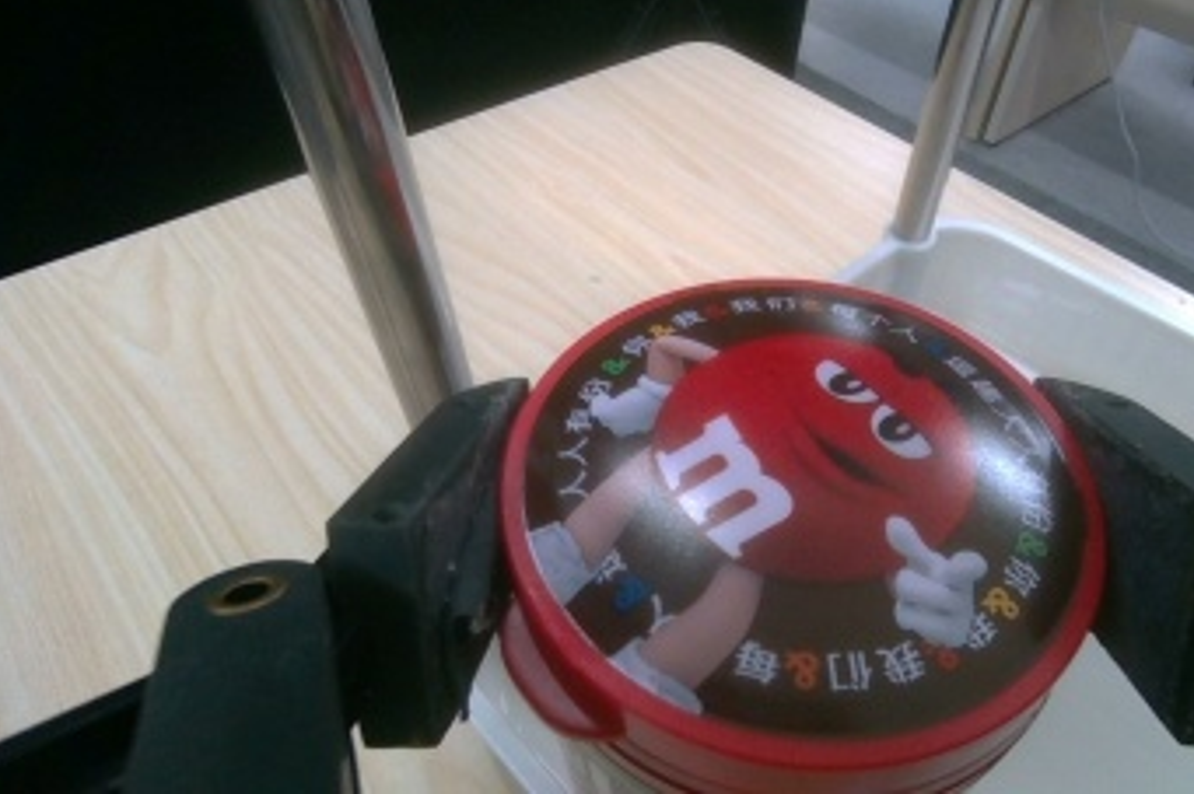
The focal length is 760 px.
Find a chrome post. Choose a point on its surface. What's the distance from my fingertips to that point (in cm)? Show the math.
Where the fingertips would meet: at (769, 418), depth ≈ 11.2 cm
Chrome post: at (344, 148), depth ≈ 9.5 cm
Forward = object depth − fingertip depth = 9.5 − 11.2 = -1.7 cm
Right of the fingertips ≈ -5.5 cm
Down from the fingertips ≈ -3.5 cm
Total distance = √(forward² + right² + down²) = √((-1.7)² + (-5.5)² + (-3.5)²) = 6.7 cm
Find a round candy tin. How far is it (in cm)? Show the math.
Pixel: (807, 494)
Edges: (505, 535), (1101, 535)
Span in pixels = 1101 − 505 = 596 px
Physical span ≈ 6.3 cm
Distance from the camera = focal length × physical span ÷ span in pixels = 760 × 6.3 ÷ 596 = 8.0 cm
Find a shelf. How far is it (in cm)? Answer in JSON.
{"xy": [1178, 358], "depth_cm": 22.7}
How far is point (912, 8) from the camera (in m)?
1.995
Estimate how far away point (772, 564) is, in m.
0.076
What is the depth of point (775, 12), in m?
0.944
